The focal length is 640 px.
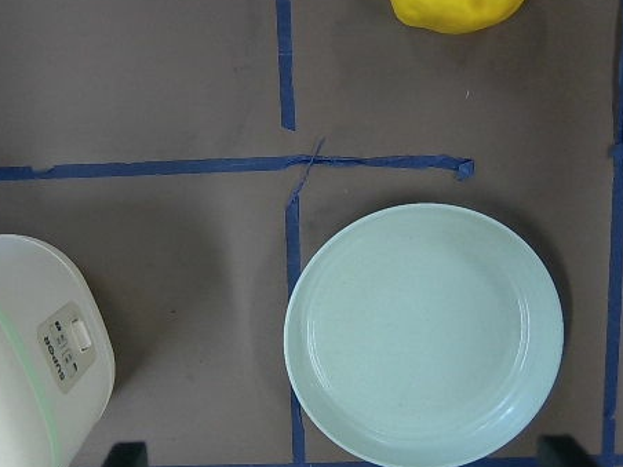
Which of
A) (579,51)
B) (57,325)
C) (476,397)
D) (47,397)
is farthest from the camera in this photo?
(476,397)

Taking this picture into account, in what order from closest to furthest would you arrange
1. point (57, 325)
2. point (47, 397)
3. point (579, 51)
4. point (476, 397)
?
point (47, 397) < point (57, 325) < point (579, 51) < point (476, 397)

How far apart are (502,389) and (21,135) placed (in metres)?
0.402

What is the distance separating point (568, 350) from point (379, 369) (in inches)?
5.66

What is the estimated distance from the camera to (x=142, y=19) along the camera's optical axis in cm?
44.7

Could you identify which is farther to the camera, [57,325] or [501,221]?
[501,221]

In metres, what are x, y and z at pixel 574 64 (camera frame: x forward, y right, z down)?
(0.452, 0.186, -0.120)

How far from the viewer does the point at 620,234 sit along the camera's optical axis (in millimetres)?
473

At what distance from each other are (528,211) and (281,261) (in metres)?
0.185

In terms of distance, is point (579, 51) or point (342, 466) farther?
point (342, 466)

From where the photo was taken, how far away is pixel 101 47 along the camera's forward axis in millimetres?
450

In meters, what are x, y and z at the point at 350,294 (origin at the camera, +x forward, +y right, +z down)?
(0.468, 0.029, 0.044)

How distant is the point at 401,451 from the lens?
0.483 meters

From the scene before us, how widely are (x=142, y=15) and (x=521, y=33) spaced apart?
10.56 inches

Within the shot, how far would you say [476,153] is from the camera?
0.463 metres

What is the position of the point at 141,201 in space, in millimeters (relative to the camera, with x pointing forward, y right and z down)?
(469, -126, -24)

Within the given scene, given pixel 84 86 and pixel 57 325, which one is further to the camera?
pixel 84 86

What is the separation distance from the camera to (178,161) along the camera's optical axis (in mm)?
464

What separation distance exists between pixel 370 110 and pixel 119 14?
0.191 m

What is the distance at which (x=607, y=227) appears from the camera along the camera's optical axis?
18.58 inches

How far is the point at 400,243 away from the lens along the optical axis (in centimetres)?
46.1

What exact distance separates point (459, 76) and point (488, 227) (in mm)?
110

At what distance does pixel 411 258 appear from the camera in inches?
18.32
